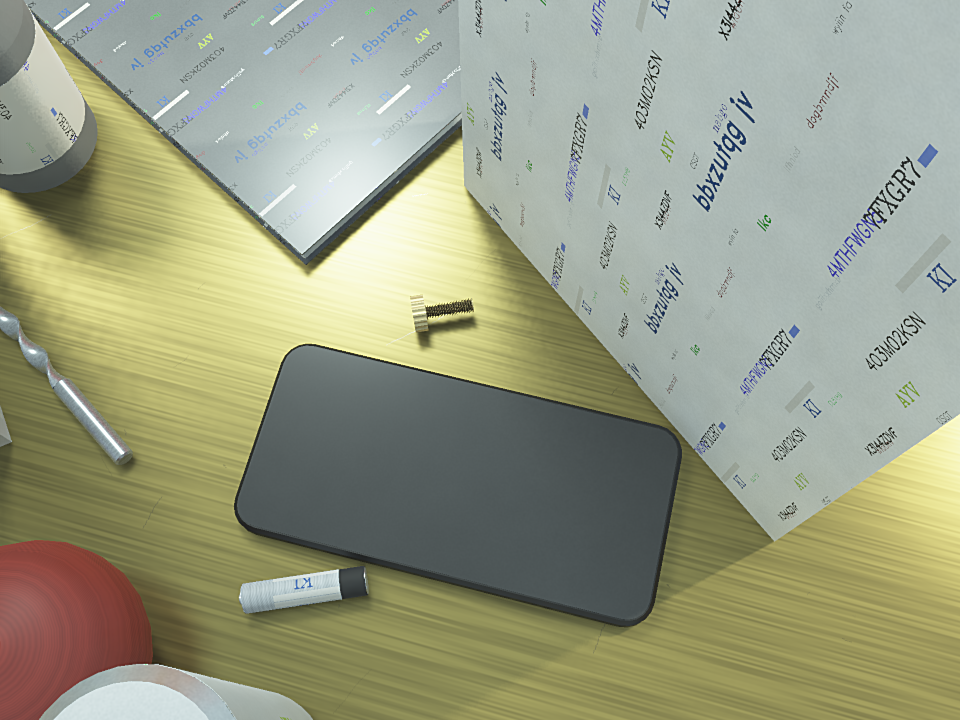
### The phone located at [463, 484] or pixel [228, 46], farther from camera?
pixel [228, 46]

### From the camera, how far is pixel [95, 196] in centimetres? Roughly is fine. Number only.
43

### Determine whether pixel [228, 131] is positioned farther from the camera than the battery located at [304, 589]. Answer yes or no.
yes

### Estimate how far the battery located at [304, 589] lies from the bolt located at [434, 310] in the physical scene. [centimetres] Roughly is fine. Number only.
12

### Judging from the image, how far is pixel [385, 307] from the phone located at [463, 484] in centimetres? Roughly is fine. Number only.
8

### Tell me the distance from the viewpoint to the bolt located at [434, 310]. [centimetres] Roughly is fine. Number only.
40

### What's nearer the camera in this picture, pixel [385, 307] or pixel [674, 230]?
pixel [674, 230]

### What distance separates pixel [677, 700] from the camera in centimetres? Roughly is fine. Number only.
36

